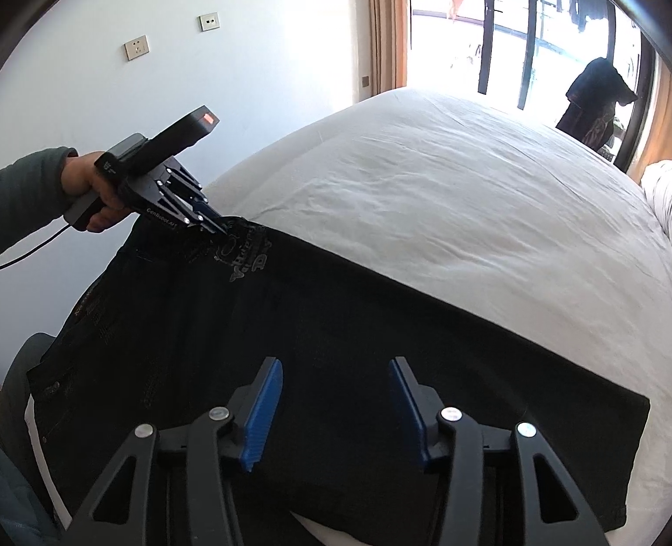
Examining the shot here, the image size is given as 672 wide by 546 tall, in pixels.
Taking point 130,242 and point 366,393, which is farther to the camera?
point 130,242

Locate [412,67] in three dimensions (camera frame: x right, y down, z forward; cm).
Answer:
(63.9, -175.5, 172.2)

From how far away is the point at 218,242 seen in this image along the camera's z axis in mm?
267

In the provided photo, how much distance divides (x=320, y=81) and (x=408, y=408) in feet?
5.902

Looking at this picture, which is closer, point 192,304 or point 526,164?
point 192,304

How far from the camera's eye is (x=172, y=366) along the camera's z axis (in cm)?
19.0

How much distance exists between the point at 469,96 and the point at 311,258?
40.33 inches

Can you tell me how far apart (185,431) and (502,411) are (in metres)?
0.212

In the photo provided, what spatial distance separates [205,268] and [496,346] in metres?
0.285

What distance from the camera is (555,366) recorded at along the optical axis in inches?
7.04

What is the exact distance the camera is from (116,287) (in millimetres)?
240

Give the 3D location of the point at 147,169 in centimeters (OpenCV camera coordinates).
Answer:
(-18.4, -10.6, 20.4)

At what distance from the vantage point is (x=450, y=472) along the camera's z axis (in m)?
0.051

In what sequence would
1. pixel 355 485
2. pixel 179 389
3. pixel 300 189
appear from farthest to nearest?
pixel 300 189 > pixel 179 389 > pixel 355 485

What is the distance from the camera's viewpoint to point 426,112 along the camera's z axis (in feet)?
1.989

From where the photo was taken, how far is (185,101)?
0.814 m

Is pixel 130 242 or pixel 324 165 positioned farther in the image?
pixel 324 165

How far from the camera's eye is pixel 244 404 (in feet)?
0.264

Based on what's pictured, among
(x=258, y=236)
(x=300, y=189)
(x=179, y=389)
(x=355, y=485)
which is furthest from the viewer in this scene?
(x=300, y=189)

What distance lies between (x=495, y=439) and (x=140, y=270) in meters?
0.339

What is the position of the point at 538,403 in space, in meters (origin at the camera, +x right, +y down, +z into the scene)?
(0.174, 0.107, 0.161)

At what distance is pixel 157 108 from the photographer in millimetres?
731

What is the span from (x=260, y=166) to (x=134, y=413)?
40.6 cm
